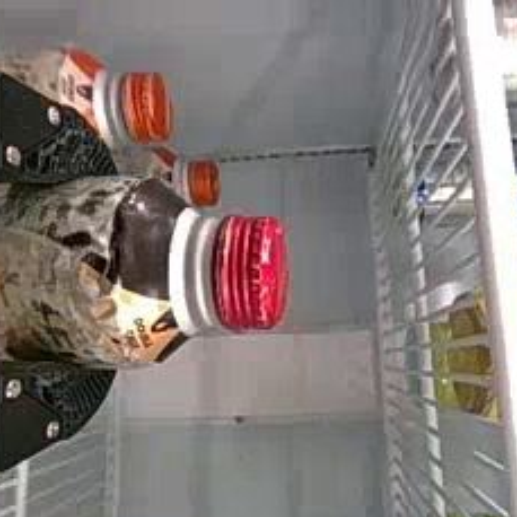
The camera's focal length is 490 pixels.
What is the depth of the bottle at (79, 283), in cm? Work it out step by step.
True span ≈ 5.7 cm
Edge pixels: (79, 181), (79, 362)
Apparent span = 362 - 181 = 181 px
Depth = focal length * true span / apparent span = 490 * 5.7 / 181 = 15.4 cm
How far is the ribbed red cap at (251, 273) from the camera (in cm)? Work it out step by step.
True span ≈ 3.5 cm
Edge pixels: (251, 217), (251, 328)
Apparent span = 328 - 217 = 111 px
Depth = focal length * true span / apparent span = 490 * 3.5 / 111 = 15.5 cm
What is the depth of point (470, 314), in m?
0.23
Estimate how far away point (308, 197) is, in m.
0.53
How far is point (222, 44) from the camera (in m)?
0.35
